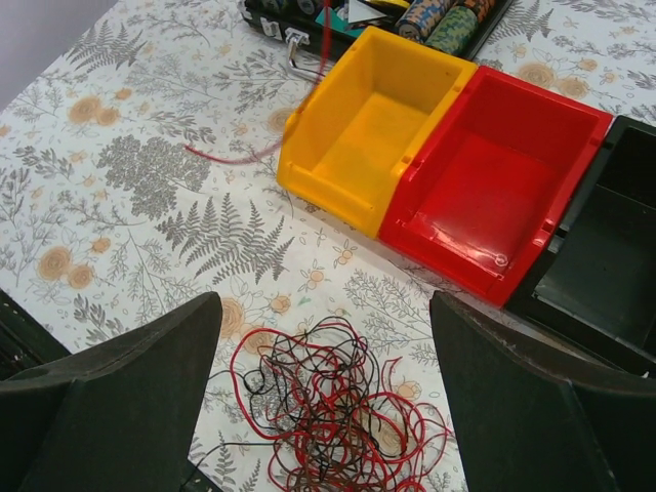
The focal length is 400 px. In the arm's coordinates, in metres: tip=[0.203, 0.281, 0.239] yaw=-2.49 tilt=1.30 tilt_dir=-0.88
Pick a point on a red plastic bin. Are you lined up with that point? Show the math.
Red plastic bin: pixel (482, 197)
Spot straight below the gripper: (367, 377)
Offset right in the picture ≈ 0.121 m
Offset up in the picture ≈ 0.170 m
Picture right, in the arm's axes = (cos(yaw), sin(yaw)) = (cos(-2.49), sin(-2.49)) = (-0.795, -0.606)
Picture up, in the arm's axes = (-sin(yaw), cos(yaw)) = (0.606, -0.795)
Move = offset right × picture right + offset up × picture up = 0.121 × (-0.795, -0.606) + 0.170 × (0.606, -0.795) = (0.007, -0.208) m
Goal = tip + move = (0.203, 0.281) + (0.007, -0.208) = (0.210, 0.073) m
Length of the move = √(0.007² + (-0.208)²) = 0.208 m
Lined up (within 0.02 m)? 0.208 ≥ 0.02, so no
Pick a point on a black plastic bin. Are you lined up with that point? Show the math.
Black plastic bin: pixel (588, 291)
Spot straight below the gripper: (367, 377)
Offset right in the picture ≈ 0.196 m
Offset up in the picture ≈ 0.068 m
Picture right, in the arm's axes = (cos(yaw), sin(yaw)) = (cos(-2.49), sin(-2.49)) = (-0.795, -0.606)
Picture up, in the arm's axes = (-sin(yaw), cos(yaw)) = (0.606, -0.795)
Move = offset right × picture right + offset up × picture up = 0.196 × (-0.795, -0.606) + 0.068 × (0.606, -0.795) = (-0.115, -0.173) m
Goal = tip + move = (0.203, 0.281) + (-0.115, -0.173) = (0.088, 0.108) m
Length of the move = √((-0.115)² + (-0.173)²) = 0.208 m
Lined up (within 0.02 m)? 0.208 ≥ 0.02, so no
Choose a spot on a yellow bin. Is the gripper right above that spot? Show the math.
Yellow bin: pixel (372, 113)
Spot straight below the gripper: (367, 377)
Offset right in the picture ≈ 0.017 m
Offset up in the picture ≈ 0.288 m
Picture right, in the arm's axes = (cos(yaw), sin(yaw)) = (cos(-2.49), sin(-2.49)) = (-0.795, -0.606)
Picture up, in the arm's axes = (-sin(yaw), cos(yaw)) = (0.606, -0.795)
Move = offset right × picture right + offset up × picture up = 0.017 × (-0.795, -0.606) + 0.288 × (0.606, -0.795) = (0.161, -0.239) m
Goal = tip + move = (0.203, 0.281) + (0.161, -0.239) = (0.364, 0.042) m
Length of the move = √(0.161² + (-0.239)²) = 0.288 m
Lined up (within 0.02 m)? 0.288 ≥ 0.02, so no
